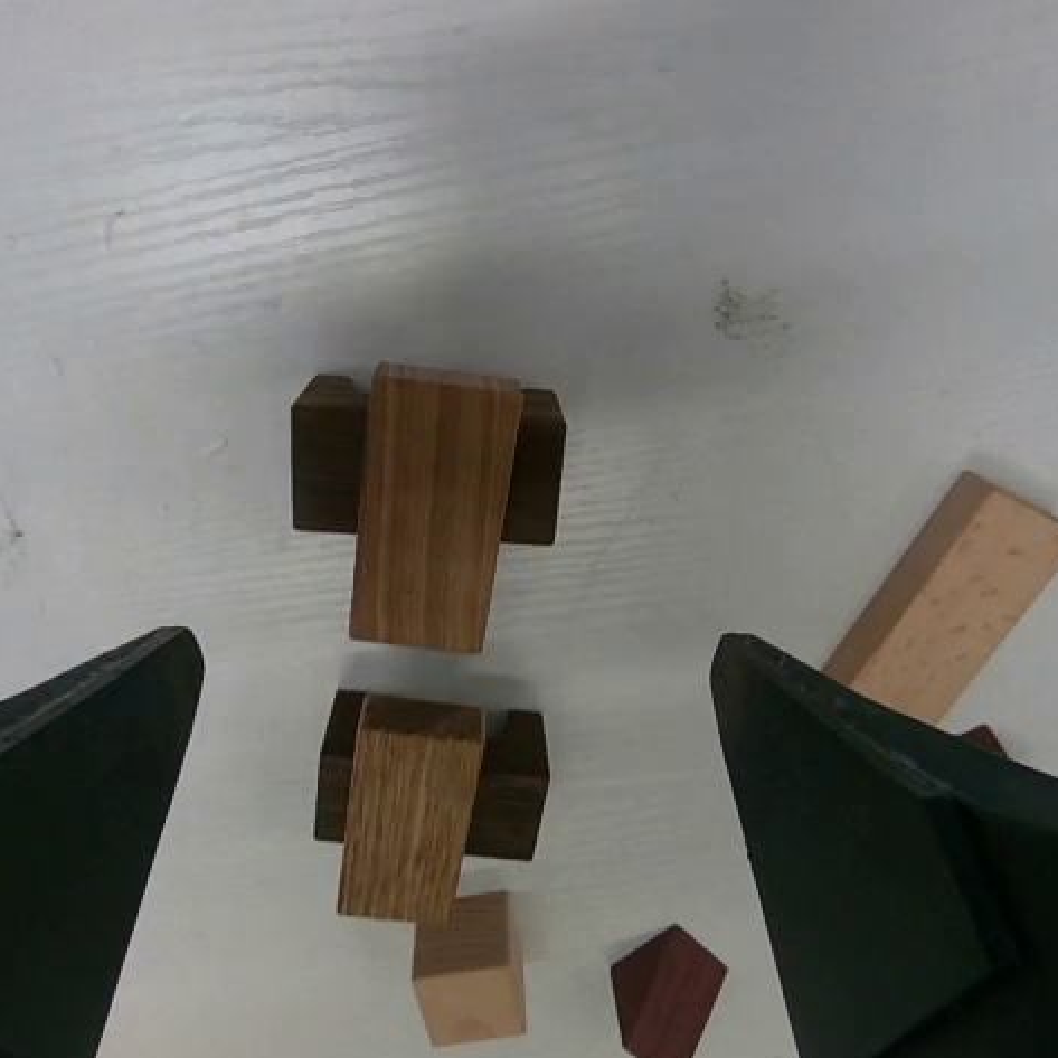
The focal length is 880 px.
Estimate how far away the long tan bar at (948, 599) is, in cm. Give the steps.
Actual size ≈ 3.3 cm
Endpoints: (898, 563), (1003, 639)
Size in the image = √((1003 - 898)² + (639 - 563)²) = 130 px
Distance from the camera = focal length · actual size / size in the image = 880 · 3.3 / 130 = 22.3 cm
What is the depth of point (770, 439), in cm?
22.2
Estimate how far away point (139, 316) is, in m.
0.207
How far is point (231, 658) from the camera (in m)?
0.245
